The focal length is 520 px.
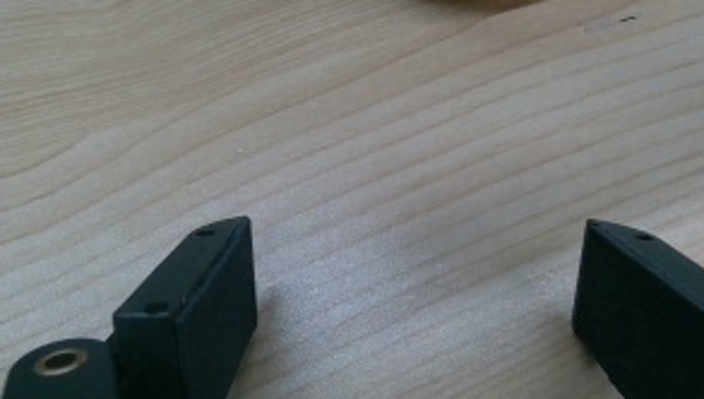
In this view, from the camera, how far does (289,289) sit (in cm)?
11.1

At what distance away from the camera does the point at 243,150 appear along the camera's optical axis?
0.427 ft

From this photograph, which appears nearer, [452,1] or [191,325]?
[191,325]

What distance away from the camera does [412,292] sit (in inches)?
4.32

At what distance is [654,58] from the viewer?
144 mm

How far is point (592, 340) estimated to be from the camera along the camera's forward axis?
0.095 meters

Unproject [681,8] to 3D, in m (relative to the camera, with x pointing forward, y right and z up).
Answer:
(0.155, 0.099, 0.057)

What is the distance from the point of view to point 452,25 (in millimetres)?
153

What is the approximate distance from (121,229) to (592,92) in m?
0.123

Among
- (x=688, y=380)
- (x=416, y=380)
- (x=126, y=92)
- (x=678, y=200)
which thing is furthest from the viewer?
(x=126, y=92)

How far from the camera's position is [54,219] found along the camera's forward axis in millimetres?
121

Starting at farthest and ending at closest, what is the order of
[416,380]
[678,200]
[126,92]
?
[126,92], [678,200], [416,380]

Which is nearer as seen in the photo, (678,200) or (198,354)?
(198,354)

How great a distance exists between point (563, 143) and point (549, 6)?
0.052 meters

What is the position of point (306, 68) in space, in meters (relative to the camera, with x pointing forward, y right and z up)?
(0.145, -0.012, 0.035)

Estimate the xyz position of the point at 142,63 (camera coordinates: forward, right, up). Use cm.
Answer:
(14.6, -5.7, 3.7)

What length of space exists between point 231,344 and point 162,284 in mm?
16

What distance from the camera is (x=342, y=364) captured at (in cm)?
10.2

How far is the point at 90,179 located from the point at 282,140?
0.153ft

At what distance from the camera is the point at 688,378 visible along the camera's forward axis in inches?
2.50

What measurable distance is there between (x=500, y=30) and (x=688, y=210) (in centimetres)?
7.0

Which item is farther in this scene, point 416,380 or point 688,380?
point 416,380

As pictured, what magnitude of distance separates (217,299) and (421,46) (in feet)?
0.329
